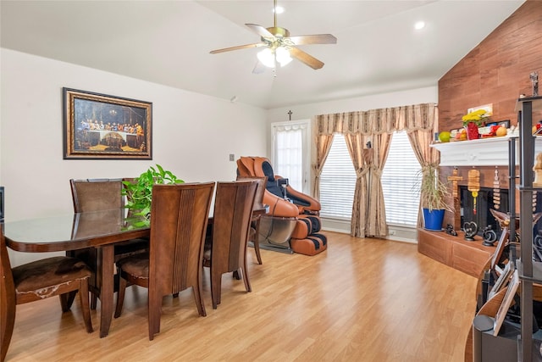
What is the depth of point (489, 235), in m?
3.535
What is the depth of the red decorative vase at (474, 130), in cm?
379.9
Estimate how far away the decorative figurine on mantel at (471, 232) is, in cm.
381.2
